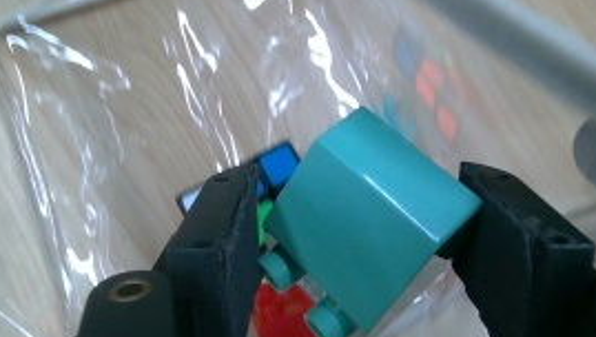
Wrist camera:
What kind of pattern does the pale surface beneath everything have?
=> A wood grain
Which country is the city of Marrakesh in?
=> Marrakesh is in Morocco.
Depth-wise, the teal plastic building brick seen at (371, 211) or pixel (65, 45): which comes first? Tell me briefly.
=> The teal plastic building brick seen at (371, 211) is closer.
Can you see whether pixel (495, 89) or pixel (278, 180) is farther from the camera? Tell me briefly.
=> I think pixel (495, 89).
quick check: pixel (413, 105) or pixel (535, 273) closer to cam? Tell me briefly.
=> Should be pixel (535, 273).
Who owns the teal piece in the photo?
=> Can't tell from the photo
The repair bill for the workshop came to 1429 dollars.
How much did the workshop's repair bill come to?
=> The repair bill came to 1429 dollars.
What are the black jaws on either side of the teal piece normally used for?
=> They are normally used for gripping and holding objects.
